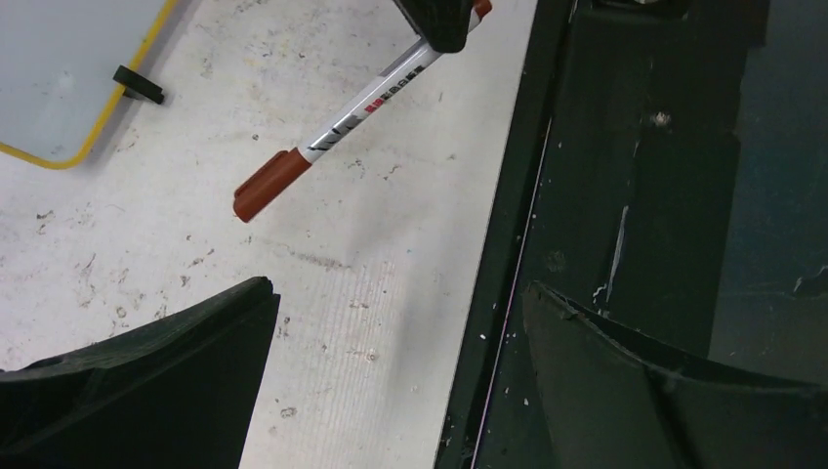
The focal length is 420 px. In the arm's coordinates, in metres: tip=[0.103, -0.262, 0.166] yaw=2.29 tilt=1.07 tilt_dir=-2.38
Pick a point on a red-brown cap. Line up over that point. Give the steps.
Red-brown cap: pixel (285, 166)
Going straight down, the gripper lands at: (423, 303)
Error right in the picture ≈ -0.052 m
Error up in the picture ≈ 0.054 m
Picture right, in the arm's axes = (cos(yaw), sin(yaw)) = (cos(2.29), sin(2.29)) = (-0.659, 0.752)
Picture up, in the arm's axes = (-sin(yaw), cos(yaw)) = (-0.752, -0.659)
Move = error right × picture right + error up × picture up = -0.052 × (-0.659, 0.752) + 0.054 × (-0.752, -0.659) = (-0.006, -0.075) m
New position = tip + move = (0.103, -0.262) + (-0.006, -0.075) = (0.097, -0.337) m
Distance to move = √((-0.006)² + (-0.075)²) = 0.075 m
Lined up before moving (within 0.02 m)? 0.075 ≥ 0.02, so no
